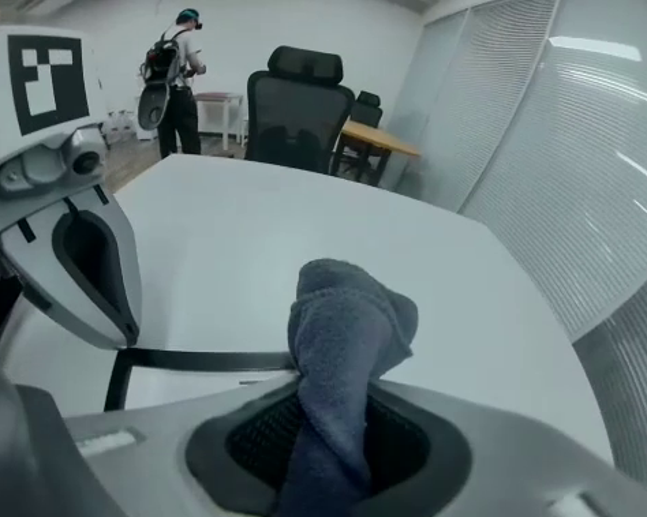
(1) From the camera, how far is pixel x=497, y=127? Reply in plain English.
Solution: It's about 41.6 in away.
(2) Tell which is farther away: pixel x=468, y=291 or pixel x=159, y=299. Reply in plain English.
Solution: Pixel x=468, y=291, I'd say.
(3) What's the 3D distance pixel x=382, y=394 to pixel x=414, y=184? Reply in plain English.
Solution: The distance is about 95.0 in.
(4) How far is pixel x=437, y=220 from me, looking through this camera? Reply in plain English.
Solution: Its depth is about 19.3 in.
(5) How far is pixel x=281, y=400 from me, looking through this camera? Reply in plain English.
Solution: Approximately 3.0 in.
